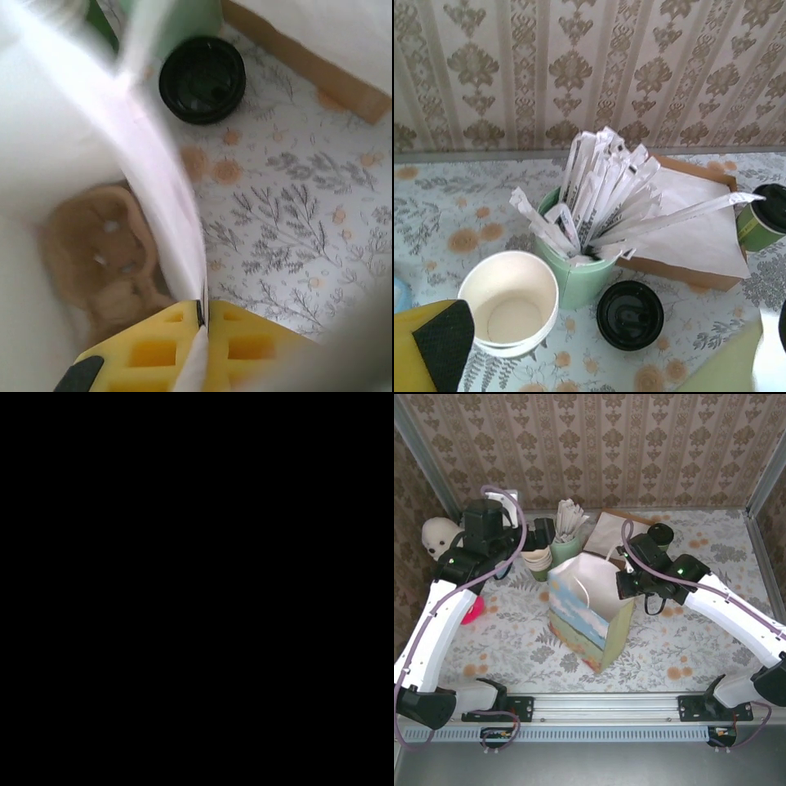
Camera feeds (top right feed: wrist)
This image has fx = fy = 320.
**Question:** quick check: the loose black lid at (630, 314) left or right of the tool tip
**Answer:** right

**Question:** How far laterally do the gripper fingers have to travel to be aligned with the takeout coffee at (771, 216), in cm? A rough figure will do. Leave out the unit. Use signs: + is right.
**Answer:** 22

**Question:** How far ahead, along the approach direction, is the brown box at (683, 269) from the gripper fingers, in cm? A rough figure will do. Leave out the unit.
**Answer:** 30

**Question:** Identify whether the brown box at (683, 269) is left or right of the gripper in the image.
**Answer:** right

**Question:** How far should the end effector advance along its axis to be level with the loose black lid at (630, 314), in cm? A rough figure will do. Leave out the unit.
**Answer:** 26

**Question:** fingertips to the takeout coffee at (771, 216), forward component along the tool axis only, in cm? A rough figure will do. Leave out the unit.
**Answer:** 35

